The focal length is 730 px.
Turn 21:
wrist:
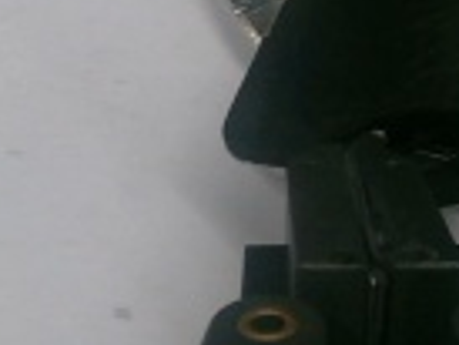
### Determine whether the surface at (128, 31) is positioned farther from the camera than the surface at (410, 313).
yes

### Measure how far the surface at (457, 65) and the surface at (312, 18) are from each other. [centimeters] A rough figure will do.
2cm

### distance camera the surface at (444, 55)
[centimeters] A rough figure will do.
10cm

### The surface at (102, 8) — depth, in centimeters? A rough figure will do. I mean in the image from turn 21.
14cm

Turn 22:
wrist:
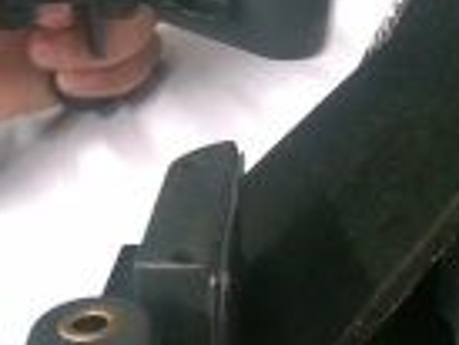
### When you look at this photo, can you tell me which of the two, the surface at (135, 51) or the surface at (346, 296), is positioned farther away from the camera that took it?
the surface at (135, 51)

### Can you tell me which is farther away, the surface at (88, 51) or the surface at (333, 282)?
the surface at (88, 51)

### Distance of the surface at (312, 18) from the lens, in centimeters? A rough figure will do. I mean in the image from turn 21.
10cm

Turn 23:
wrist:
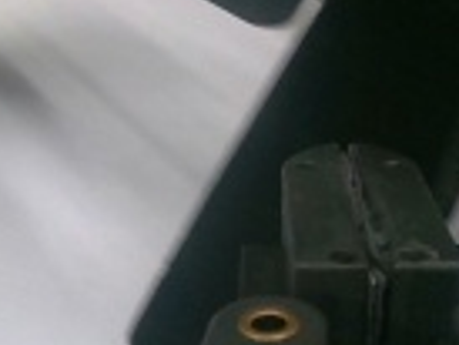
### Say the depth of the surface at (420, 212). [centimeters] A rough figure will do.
8cm

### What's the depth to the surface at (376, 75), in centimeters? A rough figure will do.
14cm

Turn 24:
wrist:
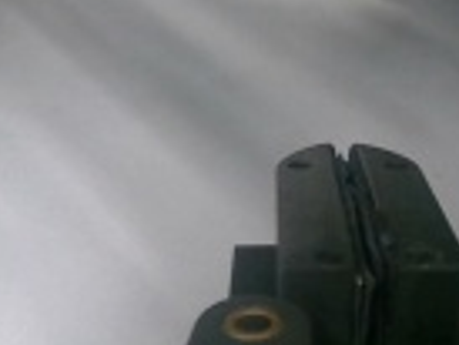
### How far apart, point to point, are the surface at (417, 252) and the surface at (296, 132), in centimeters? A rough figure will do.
7cm

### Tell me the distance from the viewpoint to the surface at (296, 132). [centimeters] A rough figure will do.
14cm

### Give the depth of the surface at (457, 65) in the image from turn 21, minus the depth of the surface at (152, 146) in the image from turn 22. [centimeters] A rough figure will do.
-16cm

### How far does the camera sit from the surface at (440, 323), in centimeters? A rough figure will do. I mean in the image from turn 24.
7cm

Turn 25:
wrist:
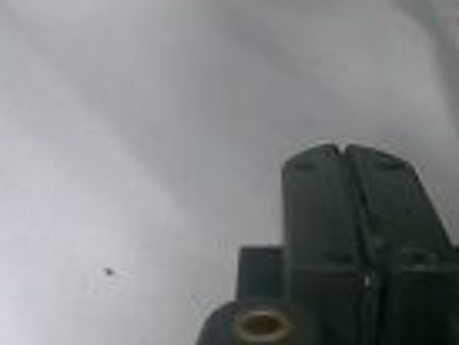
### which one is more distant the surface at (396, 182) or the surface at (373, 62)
the surface at (373, 62)

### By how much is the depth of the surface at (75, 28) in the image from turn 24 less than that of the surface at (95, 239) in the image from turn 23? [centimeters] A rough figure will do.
7cm

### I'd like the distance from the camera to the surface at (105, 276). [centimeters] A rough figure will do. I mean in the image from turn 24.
12cm

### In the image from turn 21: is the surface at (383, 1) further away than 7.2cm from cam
yes

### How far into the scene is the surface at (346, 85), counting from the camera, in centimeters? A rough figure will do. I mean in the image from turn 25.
14cm

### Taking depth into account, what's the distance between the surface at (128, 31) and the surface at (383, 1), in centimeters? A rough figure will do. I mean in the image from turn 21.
6cm

